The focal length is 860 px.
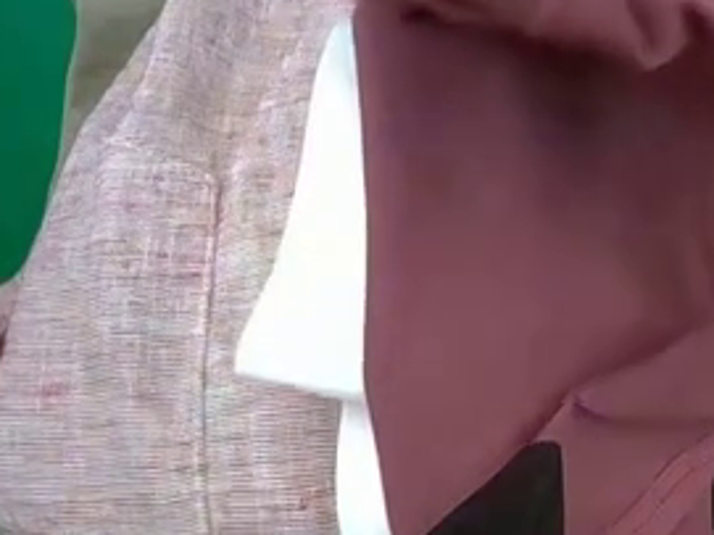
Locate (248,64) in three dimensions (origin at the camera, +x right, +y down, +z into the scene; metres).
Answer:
(-0.027, -0.053, 0.239)

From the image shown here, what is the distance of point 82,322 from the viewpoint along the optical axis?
20.1 cm

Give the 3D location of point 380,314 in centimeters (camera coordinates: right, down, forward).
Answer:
(0.5, 0.8, 15.0)

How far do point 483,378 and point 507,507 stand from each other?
6.0cm

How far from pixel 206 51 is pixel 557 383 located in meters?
0.14

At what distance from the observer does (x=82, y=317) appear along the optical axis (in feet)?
0.66

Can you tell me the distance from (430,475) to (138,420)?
0.07m

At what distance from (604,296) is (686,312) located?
0.01 metres

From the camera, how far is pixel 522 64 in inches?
5.86

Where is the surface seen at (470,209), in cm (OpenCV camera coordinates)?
(2.0, -1.0, 14.9)

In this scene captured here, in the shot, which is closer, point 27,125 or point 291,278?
point 291,278

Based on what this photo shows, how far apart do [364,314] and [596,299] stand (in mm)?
42

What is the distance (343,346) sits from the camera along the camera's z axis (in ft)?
0.52

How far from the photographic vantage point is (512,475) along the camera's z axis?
0.300 ft

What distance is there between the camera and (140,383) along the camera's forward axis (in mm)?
192

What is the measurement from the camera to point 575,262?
14.1 cm

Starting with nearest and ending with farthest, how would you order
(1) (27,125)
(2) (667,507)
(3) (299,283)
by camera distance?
(2) (667,507) → (3) (299,283) → (1) (27,125)

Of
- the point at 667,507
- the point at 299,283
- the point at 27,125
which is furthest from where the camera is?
the point at 27,125

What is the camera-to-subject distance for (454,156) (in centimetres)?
15.2

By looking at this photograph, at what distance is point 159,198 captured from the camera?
0.687 ft

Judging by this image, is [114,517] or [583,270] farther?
[114,517]

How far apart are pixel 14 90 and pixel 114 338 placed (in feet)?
0.97
